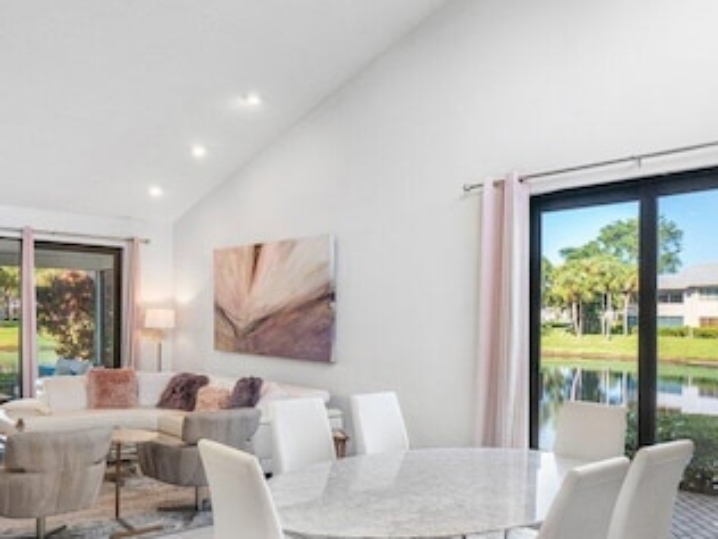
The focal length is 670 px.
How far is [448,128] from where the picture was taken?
5.15 meters

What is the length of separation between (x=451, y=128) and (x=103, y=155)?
11.7 feet

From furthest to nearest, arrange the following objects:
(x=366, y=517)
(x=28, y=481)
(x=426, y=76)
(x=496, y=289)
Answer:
(x=426, y=76), (x=496, y=289), (x=28, y=481), (x=366, y=517)

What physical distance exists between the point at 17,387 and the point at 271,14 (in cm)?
530

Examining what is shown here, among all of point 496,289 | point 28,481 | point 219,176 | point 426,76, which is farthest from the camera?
point 219,176

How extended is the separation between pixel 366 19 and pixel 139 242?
15.1 ft

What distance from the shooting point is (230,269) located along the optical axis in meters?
7.36

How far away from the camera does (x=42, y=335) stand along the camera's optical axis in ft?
25.9

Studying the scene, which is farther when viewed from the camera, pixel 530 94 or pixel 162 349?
pixel 162 349

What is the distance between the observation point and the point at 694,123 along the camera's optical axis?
151 inches

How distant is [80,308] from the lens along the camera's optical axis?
837 centimetres

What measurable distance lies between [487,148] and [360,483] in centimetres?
284

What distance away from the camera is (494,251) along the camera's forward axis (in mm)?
4617

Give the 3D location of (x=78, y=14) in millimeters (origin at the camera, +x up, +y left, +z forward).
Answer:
(1674, 1877, 4566)

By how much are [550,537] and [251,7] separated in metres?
4.08

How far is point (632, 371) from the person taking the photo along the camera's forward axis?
4.14 metres

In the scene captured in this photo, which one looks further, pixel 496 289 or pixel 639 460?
pixel 496 289

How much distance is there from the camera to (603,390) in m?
4.29

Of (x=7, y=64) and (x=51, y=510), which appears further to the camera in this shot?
(x=7, y=64)

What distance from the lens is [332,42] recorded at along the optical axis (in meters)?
5.43

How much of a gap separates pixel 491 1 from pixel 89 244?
5.68 m

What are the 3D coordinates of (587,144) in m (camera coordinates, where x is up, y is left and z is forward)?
(0.75, -1.40, 4.32)

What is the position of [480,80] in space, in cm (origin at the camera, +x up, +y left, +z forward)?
(132, -85, 497)
